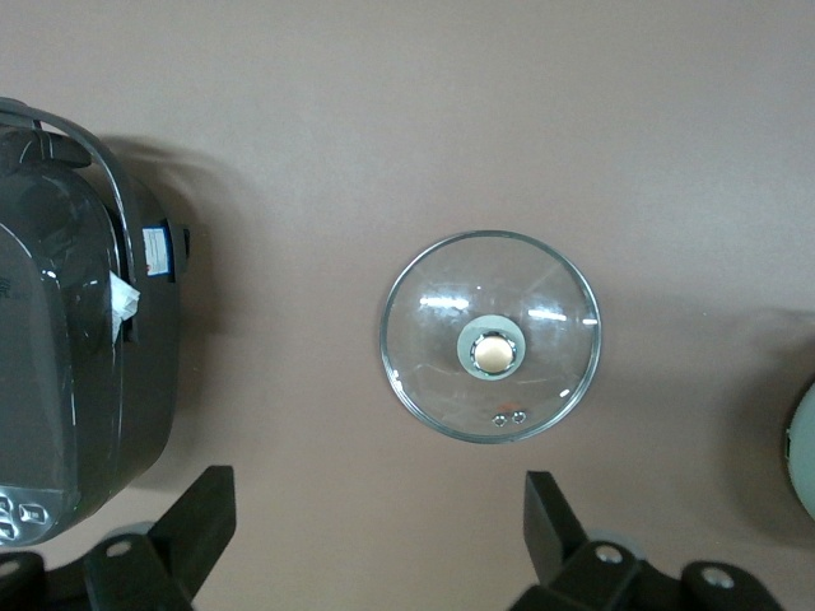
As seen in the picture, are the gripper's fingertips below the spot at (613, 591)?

no

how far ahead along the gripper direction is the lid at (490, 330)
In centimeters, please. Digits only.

33.6

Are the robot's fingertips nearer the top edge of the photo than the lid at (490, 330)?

no

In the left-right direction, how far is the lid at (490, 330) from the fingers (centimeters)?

right 9.0

